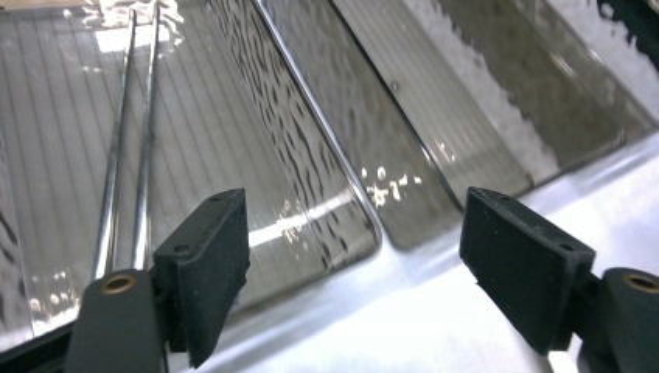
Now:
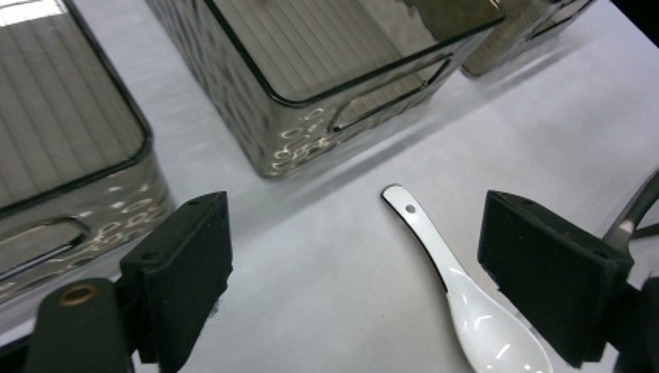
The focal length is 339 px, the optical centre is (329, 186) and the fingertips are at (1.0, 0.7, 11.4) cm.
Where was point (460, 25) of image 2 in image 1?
[583, 147]
